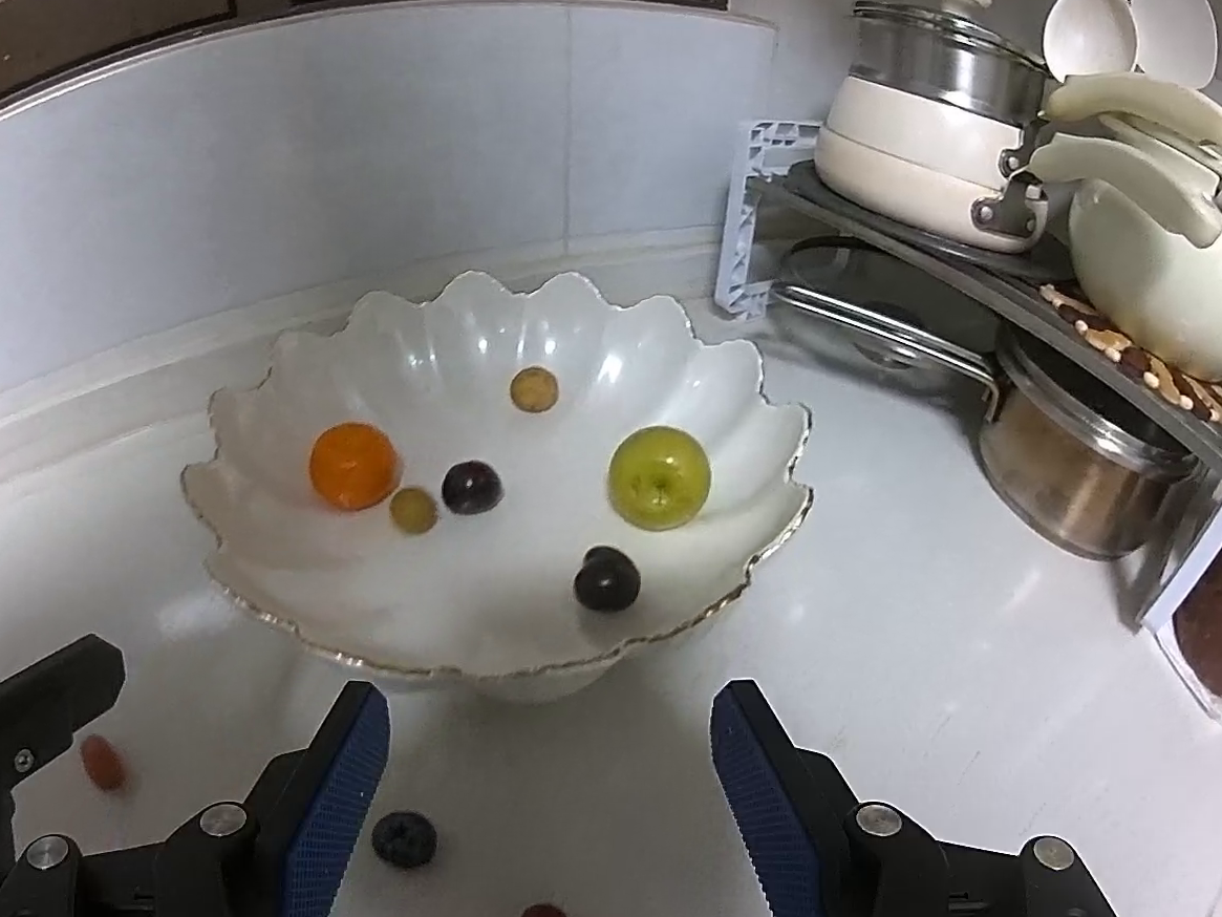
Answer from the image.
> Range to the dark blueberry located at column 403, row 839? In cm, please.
19.6 cm, roughly.
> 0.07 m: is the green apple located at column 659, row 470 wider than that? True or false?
false
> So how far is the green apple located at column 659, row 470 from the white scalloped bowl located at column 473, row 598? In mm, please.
They're about 100 mm apart.
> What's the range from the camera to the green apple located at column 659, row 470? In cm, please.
Looks like 28.5 cm.
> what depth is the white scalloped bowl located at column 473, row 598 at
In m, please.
Depth: 0.283 m.
